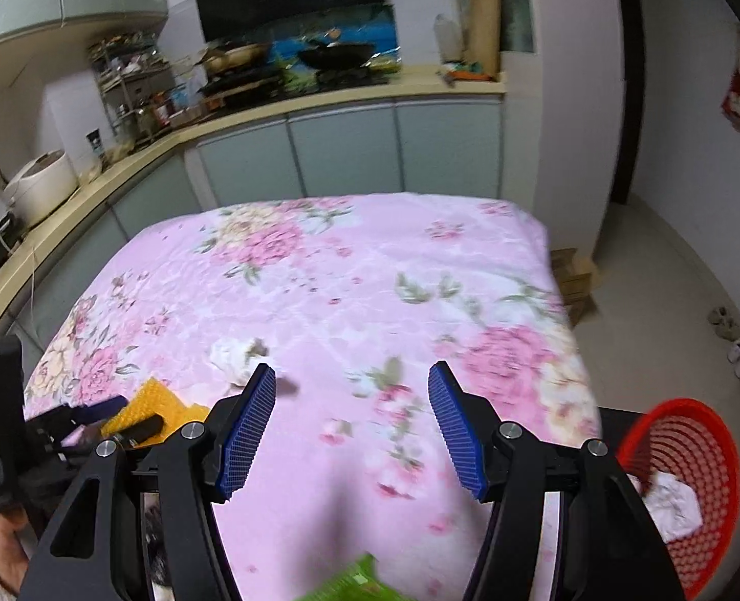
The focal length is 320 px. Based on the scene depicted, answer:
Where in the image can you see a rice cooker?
(41, 187)

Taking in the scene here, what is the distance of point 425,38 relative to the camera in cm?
108.7

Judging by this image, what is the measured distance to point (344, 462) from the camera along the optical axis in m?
0.19

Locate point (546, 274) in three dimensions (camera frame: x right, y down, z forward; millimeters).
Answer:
(186, -26, 293)

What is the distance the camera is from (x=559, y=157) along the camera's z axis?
0.73 metres

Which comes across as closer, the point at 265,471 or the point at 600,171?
the point at 265,471

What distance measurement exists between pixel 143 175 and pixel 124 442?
0.94 metres

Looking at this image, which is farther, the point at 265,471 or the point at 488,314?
the point at 488,314

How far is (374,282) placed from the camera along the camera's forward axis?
11.95 inches

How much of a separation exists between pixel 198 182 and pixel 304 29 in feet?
2.94

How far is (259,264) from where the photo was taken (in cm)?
34.7

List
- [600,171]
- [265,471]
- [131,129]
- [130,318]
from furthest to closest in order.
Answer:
[131,129]
[600,171]
[130,318]
[265,471]

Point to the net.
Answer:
(155, 406)

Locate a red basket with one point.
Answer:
(687, 472)

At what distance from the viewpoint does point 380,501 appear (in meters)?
0.16

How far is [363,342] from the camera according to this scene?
0.26m

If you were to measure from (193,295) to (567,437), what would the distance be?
0.39m

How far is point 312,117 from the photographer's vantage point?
2.984 ft

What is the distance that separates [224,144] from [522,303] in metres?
1.11

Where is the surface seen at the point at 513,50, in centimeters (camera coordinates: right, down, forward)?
(46.1, -76.4, 66.8)
